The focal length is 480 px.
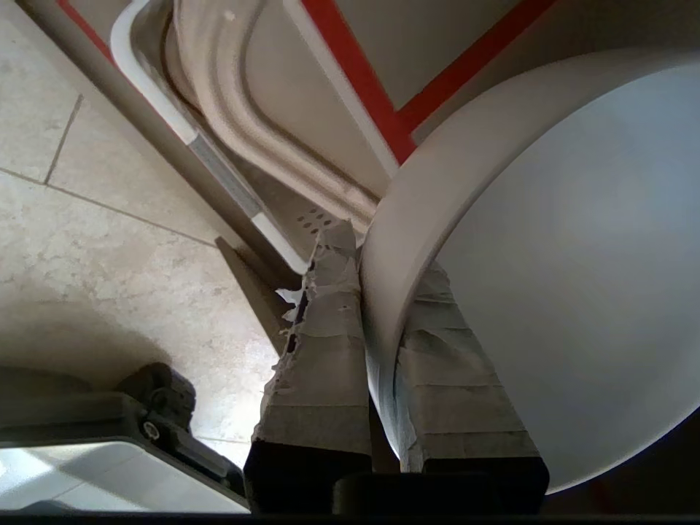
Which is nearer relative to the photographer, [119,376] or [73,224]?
[73,224]

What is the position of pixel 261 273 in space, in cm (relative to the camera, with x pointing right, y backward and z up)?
(-11.3, -59.8, -1.4)

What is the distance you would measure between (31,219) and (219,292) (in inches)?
10.37

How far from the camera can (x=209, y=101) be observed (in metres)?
0.237

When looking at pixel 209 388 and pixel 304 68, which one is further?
pixel 209 388

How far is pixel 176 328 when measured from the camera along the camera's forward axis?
70.8cm

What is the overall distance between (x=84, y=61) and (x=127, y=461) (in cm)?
39.1

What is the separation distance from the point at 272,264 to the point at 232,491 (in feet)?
0.921

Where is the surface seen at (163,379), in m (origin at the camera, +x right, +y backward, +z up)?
(-0.259, -0.647, -0.162)

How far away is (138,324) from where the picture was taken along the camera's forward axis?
0.676 meters

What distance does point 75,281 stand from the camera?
0.612 m

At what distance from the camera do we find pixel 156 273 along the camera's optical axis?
66.0 centimetres

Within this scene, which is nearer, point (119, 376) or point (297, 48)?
point (297, 48)

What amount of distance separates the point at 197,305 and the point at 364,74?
1.997ft

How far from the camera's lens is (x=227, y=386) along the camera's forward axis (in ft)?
2.602

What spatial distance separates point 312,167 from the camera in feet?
0.871

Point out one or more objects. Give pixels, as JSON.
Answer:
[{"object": "bowl", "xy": [599, 248]}]

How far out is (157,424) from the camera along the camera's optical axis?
534mm
